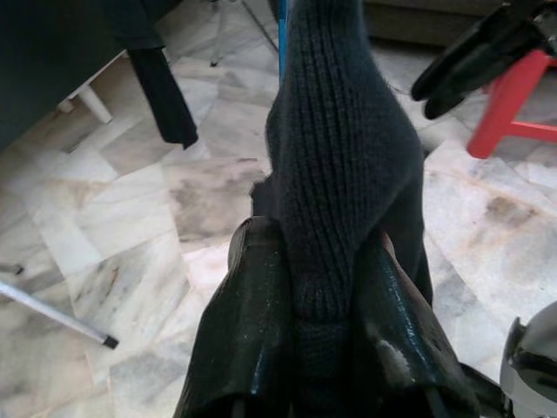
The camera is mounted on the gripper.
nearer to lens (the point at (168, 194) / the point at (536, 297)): point at (536, 297)
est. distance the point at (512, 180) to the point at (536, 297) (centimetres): 34.5
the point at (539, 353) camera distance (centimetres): 37.4
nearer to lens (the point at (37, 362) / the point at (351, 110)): point at (351, 110)
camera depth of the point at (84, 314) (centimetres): 96.0
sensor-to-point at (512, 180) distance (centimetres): 99.5
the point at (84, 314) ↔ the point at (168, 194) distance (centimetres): 42.7
